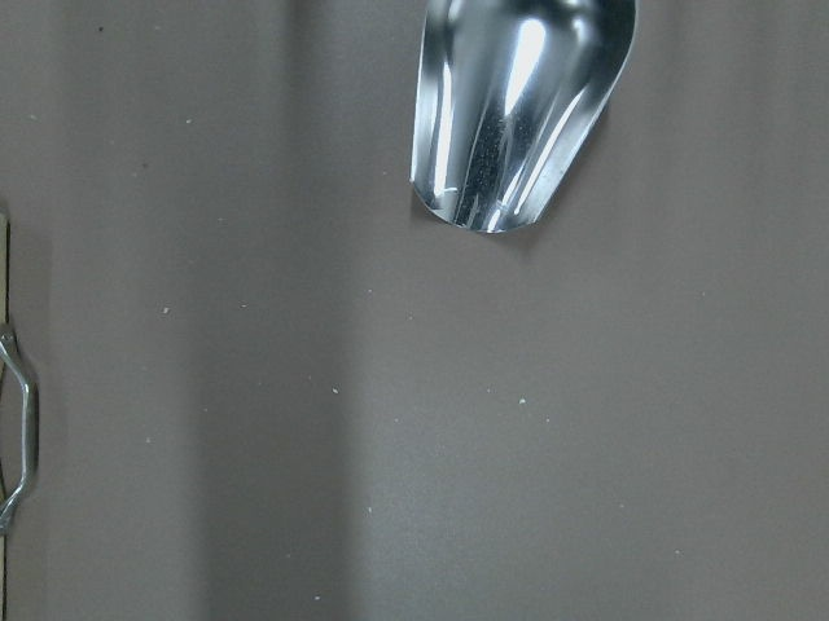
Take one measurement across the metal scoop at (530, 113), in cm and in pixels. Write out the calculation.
Real size ≈ 8.8 cm
Opposite edges: (414, 105), (597, 119)
Size in the image = √((597 - 414)² + (119 - 105)²) = 184 px
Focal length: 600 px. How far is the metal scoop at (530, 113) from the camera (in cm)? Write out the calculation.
Distance = focal length · real size / size in the image = 600 · 8.8 / 184 = 28.7 cm
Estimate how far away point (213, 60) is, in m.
0.320
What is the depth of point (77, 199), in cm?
32.6
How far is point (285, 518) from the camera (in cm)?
33.5
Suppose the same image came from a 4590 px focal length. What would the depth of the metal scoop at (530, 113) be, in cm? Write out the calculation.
Distance = focal length · real size / size in the image = 4590 · 8.8 / 184 = 219.5 cm
